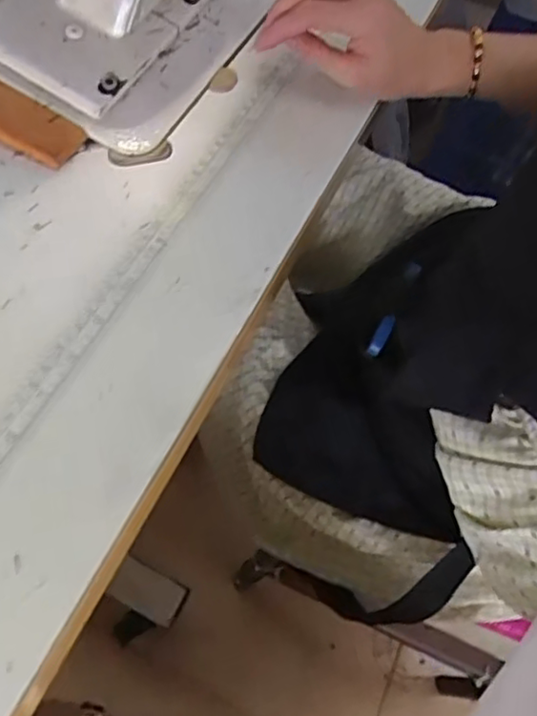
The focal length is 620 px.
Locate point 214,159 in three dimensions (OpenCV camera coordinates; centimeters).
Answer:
(-3.6, -13.0, 40.1)

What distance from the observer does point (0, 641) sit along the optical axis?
272mm

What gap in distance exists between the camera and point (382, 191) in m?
0.613

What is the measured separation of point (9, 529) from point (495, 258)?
322 millimetres

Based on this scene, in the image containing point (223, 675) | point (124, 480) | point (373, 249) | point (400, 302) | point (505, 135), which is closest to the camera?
point (124, 480)

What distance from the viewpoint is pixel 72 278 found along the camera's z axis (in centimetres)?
34.6

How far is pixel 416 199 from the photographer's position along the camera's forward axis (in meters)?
0.611

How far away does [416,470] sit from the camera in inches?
19.87

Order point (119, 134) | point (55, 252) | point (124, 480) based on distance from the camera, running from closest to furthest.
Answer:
point (124, 480), point (55, 252), point (119, 134)

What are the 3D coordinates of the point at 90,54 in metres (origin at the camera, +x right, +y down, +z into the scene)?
(-0.117, -0.199, 0.396)

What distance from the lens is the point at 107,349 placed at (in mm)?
334

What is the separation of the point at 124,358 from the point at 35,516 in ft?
0.295

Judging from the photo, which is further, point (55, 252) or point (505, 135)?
point (505, 135)

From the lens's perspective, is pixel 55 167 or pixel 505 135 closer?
pixel 55 167

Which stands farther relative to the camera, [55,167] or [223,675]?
[223,675]

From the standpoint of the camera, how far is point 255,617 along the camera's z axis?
3.271 ft

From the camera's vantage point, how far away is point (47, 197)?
1.206 ft

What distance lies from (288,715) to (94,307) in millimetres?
820

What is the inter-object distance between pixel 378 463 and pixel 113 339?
0.885 feet

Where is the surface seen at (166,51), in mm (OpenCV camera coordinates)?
(-71, -214, 422)

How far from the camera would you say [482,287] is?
414 millimetres

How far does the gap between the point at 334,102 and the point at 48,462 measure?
30.1cm

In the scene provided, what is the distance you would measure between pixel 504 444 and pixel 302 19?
0.294 meters
